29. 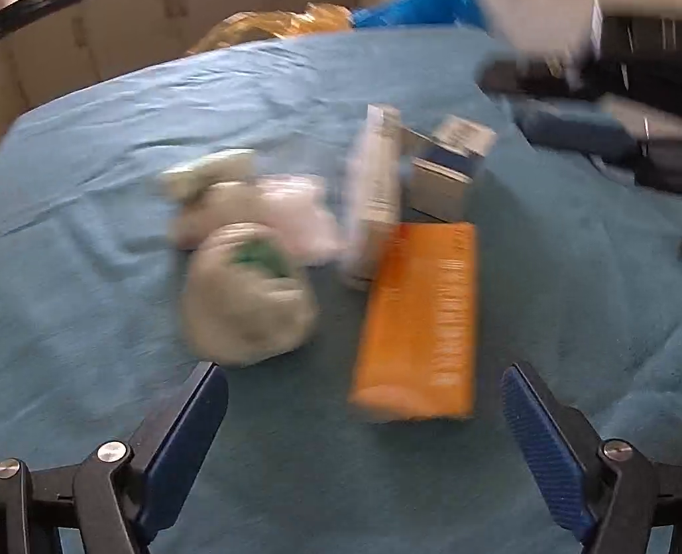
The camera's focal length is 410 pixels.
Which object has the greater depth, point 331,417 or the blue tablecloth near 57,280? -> The blue tablecloth near 57,280, I'd say.
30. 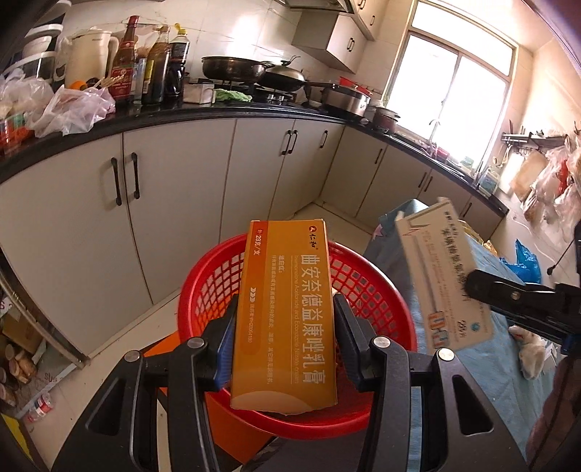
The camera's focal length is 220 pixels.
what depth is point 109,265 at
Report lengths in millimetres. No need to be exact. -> Approximately 501 mm.
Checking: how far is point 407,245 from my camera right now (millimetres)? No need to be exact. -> It's about 155 mm away.
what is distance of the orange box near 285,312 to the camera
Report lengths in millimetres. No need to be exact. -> Approximately 99 mm.
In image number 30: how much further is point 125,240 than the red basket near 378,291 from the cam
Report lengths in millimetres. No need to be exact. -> Roughly 295 mm farther from the camera.
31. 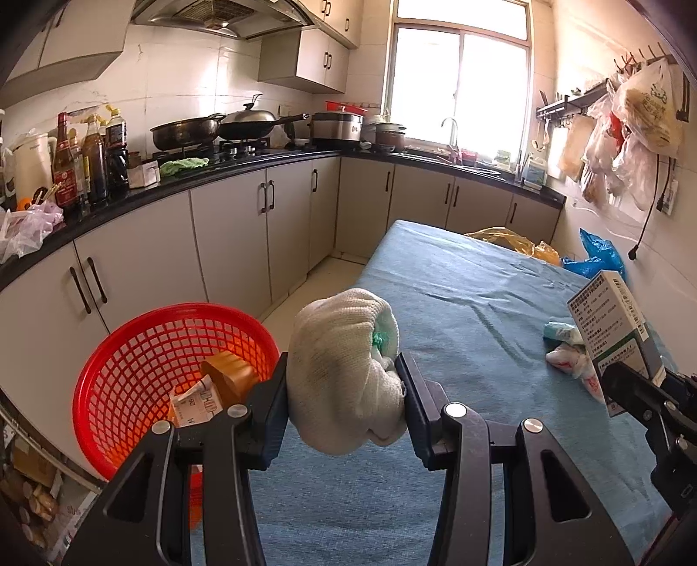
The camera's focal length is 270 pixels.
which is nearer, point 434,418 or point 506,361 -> Going with point 434,418.
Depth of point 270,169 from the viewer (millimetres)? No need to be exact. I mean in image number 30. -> 1011 mm or so.
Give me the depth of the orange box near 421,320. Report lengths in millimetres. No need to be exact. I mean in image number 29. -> Looks like 177 mm.
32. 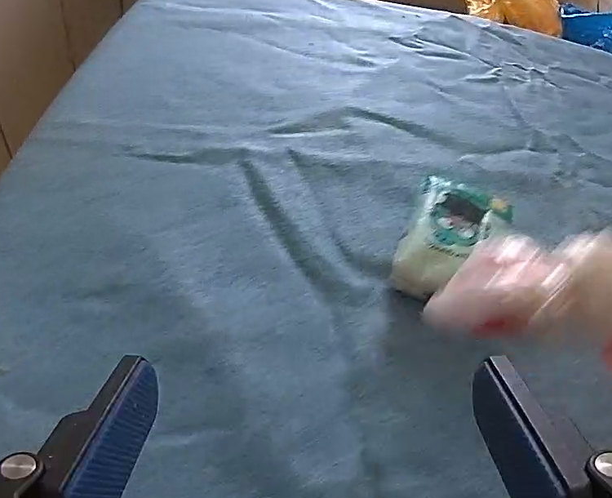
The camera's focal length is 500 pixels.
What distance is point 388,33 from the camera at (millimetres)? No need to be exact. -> Looks like 421 mm.
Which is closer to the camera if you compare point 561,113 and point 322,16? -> Point 561,113, it seems.
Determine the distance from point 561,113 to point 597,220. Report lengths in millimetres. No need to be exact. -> Close to 124 mm.
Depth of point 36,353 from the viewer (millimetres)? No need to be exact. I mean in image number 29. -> I'd say 189 mm.
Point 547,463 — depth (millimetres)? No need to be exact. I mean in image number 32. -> Roughly 73 mm from the viewpoint.
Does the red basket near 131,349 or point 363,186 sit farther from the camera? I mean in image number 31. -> Point 363,186 is more distant.
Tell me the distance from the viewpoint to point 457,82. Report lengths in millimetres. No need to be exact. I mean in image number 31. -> Approximately 1491 mm.
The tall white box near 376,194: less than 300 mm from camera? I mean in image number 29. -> Yes
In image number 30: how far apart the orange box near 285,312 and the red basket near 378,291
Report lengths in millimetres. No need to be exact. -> I'd say 163 mm.
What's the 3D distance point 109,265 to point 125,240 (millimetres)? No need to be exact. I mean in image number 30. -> It's about 97 mm.
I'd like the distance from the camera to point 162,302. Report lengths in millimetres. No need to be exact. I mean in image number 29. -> Approximately 214 mm.
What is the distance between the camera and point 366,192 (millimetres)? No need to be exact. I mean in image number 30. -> Roughly 1656 mm.
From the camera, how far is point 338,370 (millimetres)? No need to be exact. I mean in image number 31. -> Depth: 83 mm.
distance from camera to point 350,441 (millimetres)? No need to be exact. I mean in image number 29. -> Roughly 167 mm.
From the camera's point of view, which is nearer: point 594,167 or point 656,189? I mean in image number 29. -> That's point 656,189.
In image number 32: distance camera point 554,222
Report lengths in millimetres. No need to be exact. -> Point 554,222 sits about 283 mm away.
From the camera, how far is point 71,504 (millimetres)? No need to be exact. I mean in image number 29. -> Somewhere near 58 mm.
